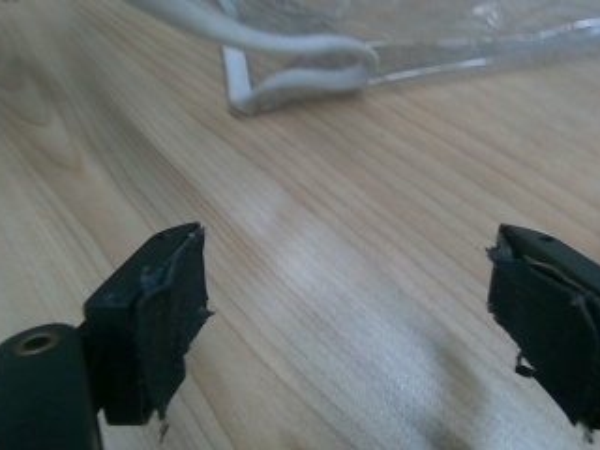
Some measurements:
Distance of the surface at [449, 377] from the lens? 4.6 in.
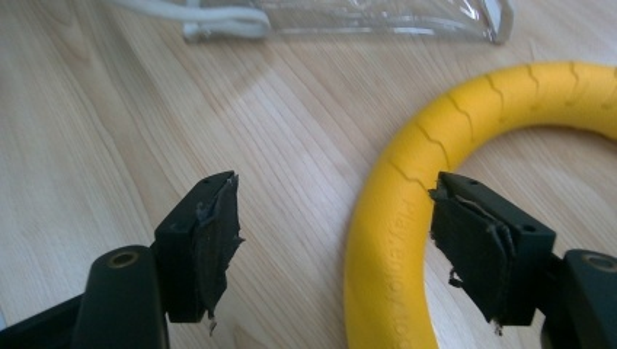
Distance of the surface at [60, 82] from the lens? 8.7 in.
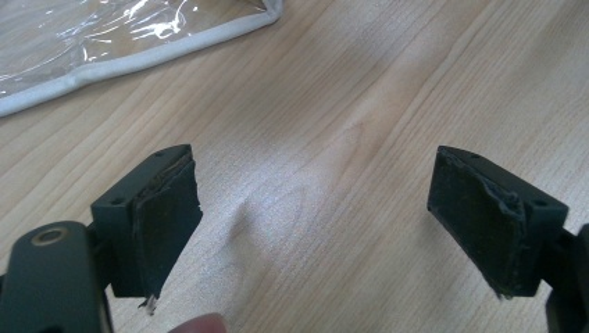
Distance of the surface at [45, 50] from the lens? 6.5 in.
